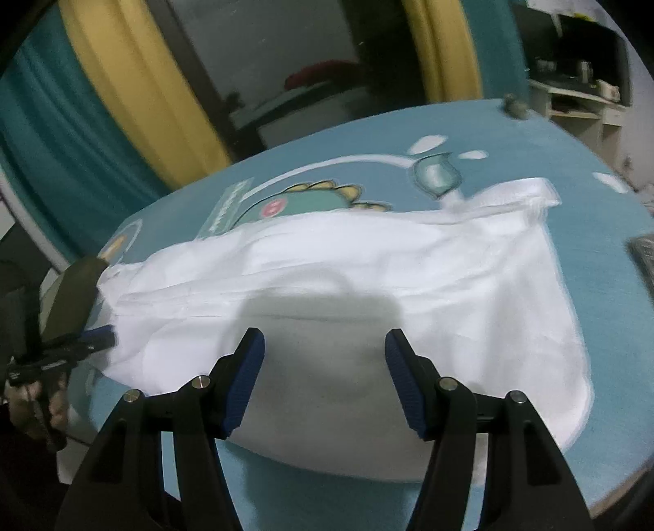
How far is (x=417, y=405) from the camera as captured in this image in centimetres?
7.0

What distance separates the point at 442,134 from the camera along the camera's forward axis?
0.28m

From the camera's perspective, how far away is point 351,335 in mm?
129

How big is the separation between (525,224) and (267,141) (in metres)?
0.88

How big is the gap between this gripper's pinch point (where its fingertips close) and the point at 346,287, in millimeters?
33

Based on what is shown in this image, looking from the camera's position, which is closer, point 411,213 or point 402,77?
point 411,213

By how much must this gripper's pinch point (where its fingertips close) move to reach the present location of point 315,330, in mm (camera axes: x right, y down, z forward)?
(-7, -3, 5)

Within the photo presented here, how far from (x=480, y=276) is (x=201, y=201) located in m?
0.46

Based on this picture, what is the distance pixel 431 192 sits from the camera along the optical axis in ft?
0.69

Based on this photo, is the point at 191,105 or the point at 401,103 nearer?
the point at 191,105

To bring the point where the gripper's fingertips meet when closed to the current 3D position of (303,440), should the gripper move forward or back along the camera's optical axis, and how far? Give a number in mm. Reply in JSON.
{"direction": "back", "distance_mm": 20}

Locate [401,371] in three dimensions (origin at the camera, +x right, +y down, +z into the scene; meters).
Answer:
(0.030, 0.040, 0.091)

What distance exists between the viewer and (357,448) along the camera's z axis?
9.9cm

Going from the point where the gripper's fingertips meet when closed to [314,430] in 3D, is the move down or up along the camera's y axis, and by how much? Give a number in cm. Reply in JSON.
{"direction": "down", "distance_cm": 4.6}

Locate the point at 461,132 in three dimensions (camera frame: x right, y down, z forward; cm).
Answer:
(18.5, -18.7, 26.8)

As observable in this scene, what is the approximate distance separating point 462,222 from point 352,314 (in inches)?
4.09

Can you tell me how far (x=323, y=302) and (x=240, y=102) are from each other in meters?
0.84

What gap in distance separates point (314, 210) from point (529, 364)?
9.15 inches

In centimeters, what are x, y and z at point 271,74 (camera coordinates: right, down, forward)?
(-19.4, -69.9, 68.3)

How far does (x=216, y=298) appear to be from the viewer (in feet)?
0.55

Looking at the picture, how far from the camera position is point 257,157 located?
0.47 metres

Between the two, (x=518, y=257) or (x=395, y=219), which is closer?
(x=518, y=257)

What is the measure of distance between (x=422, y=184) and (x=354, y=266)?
131 millimetres

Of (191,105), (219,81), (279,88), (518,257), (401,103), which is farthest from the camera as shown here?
(401,103)

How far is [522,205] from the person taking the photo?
0.14 m

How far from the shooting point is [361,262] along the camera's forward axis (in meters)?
0.16

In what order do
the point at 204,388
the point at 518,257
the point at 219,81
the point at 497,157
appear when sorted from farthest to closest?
the point at 219,81 > the point at 497,157 > the point at 518,257 > the point at 204,388
